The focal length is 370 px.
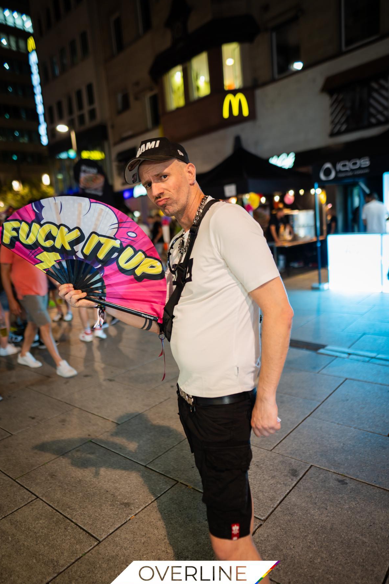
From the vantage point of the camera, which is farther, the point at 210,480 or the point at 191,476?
the point at 191,476

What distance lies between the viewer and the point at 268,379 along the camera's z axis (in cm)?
156

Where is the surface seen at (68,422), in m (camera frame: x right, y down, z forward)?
(-1.30, 1.36, 3.85)

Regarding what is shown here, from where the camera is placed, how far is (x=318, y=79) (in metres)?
12.7

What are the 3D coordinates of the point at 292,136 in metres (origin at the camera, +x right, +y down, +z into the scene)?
(3.64, -5.76, 13.79)

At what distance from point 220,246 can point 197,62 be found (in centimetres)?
1681

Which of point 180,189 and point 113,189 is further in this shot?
point 113,189

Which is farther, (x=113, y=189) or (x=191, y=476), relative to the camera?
(x=113, y=189)

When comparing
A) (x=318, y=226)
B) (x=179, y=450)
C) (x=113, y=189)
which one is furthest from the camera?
(x=113, y=189)

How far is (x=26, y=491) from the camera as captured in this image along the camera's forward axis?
2.84 metres

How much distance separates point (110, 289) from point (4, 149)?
56.3 meters

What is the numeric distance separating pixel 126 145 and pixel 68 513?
21.8m

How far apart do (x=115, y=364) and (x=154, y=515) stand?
3.11 meters

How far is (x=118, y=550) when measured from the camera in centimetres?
222

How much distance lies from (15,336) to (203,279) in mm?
6731

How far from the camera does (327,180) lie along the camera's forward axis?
28.9ft

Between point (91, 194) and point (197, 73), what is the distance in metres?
11.8

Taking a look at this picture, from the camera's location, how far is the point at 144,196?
67.7ft

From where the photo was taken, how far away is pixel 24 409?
13.9 feet

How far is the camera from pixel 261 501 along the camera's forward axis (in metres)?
2.50

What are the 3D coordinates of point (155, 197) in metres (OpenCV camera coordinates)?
(-0.19, -0.45, 1.78)

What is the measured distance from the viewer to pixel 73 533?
2.38m

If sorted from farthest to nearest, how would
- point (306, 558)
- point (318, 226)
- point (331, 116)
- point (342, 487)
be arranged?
point (331, 116) > point (318, 226) > point (342, 487) > point (306, 558)
